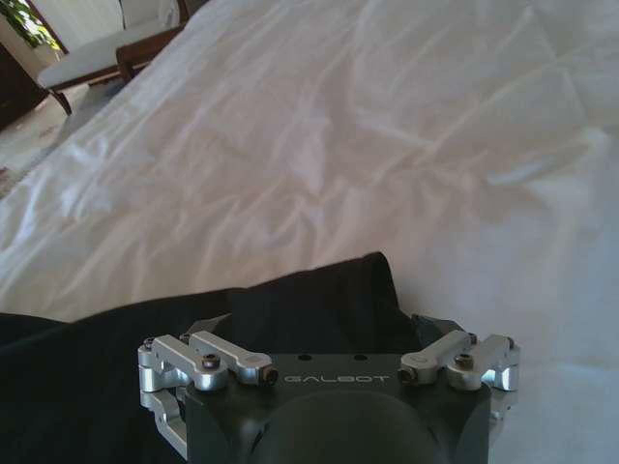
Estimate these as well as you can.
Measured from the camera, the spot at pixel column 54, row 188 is 64.3 centimetres away.
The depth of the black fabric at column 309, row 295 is 27.9 centimetres.
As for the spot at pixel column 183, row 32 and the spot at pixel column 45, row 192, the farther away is the spot at pixel column 183, row 32.
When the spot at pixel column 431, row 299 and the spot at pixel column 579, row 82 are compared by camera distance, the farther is the spot at pixel column 579, row 82.
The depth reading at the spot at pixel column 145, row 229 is 45.7 centimetres.
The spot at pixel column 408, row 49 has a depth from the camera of 54.4 centimetres.
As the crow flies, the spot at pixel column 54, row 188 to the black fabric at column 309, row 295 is 57.7 centimetres.
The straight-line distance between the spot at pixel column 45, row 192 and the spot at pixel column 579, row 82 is 76.8 centimetres.
